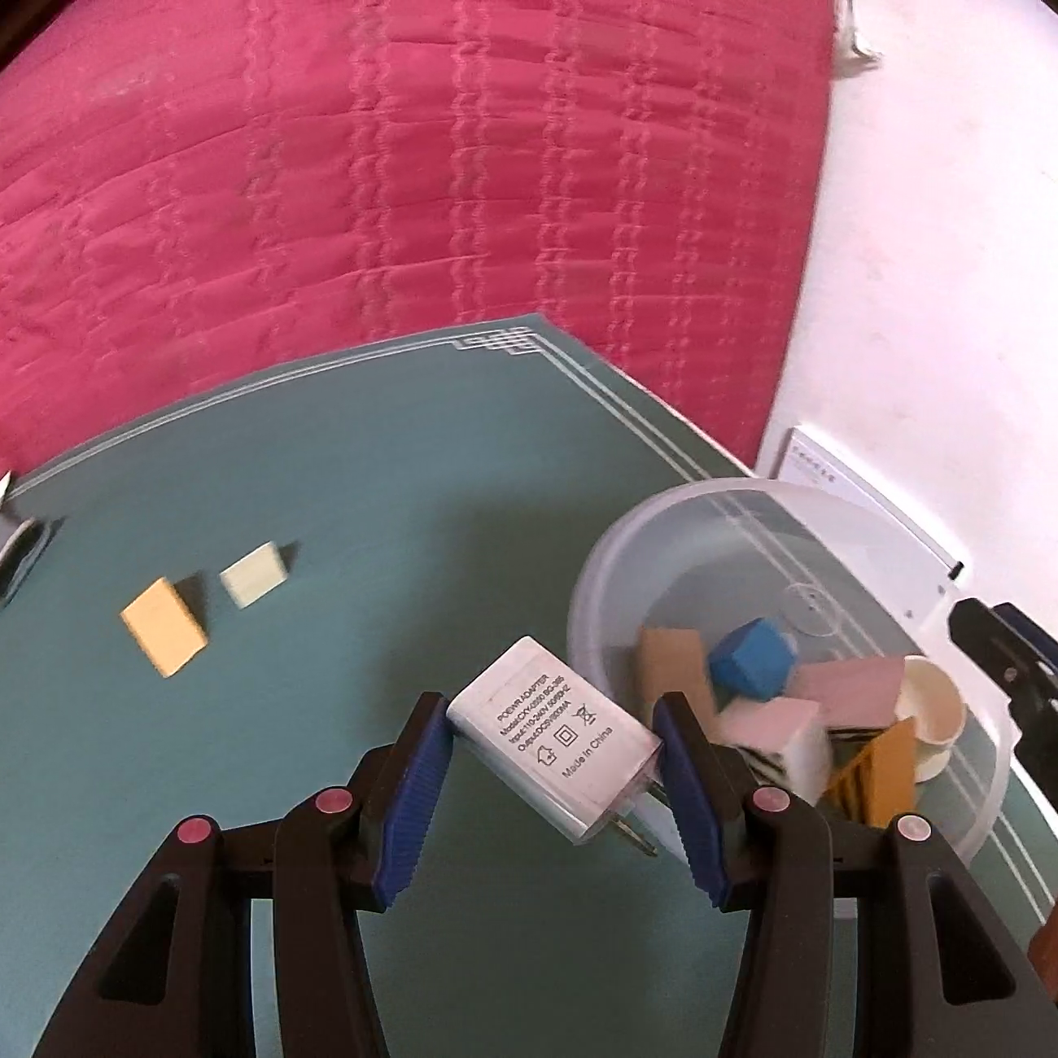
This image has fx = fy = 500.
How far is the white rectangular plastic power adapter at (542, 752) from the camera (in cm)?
11.2
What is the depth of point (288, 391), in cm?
37.6
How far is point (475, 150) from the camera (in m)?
0.363
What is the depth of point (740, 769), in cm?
8.8
